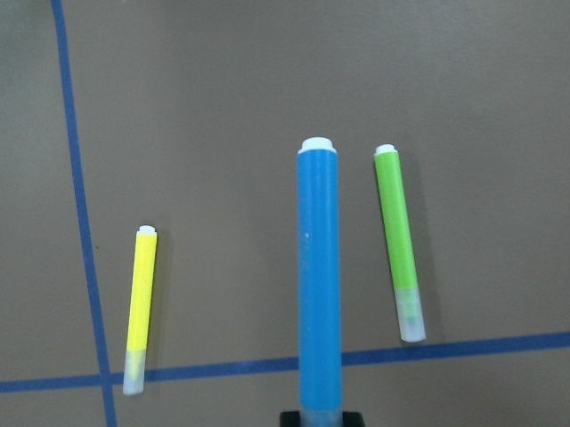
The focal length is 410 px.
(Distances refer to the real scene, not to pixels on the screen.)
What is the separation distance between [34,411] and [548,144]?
0.46 m

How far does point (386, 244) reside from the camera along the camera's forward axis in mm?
285

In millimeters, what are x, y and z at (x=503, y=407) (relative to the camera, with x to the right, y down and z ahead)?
(141, 127, 264)

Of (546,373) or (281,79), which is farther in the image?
(281,79)

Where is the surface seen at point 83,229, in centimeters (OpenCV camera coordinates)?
(-17.3, 1.5, 35.2)

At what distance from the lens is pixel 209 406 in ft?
1.04

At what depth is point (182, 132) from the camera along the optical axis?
33.0 cm

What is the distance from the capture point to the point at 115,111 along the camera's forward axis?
0.35 metres

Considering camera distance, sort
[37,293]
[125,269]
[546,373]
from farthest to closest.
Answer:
[37,293] > [125,269] > [546,373]

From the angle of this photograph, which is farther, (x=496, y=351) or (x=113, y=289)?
(x=113, y=289)

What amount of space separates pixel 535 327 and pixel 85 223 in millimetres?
349

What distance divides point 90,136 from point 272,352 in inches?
9.32

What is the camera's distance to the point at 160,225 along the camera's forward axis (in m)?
0.33

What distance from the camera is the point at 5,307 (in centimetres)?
37.2

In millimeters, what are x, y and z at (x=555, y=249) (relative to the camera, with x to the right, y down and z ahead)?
(171, 24, 259)

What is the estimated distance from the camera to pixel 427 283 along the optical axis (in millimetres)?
278

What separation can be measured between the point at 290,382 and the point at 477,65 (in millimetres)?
257

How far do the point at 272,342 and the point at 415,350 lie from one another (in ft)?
0.33

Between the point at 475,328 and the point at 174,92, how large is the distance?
11.17 inches

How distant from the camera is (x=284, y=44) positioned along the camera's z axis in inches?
12.20

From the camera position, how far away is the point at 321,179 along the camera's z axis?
0.15 m

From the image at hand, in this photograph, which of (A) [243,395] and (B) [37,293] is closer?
(A) [243,395]

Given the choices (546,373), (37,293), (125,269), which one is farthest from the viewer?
(37,293)
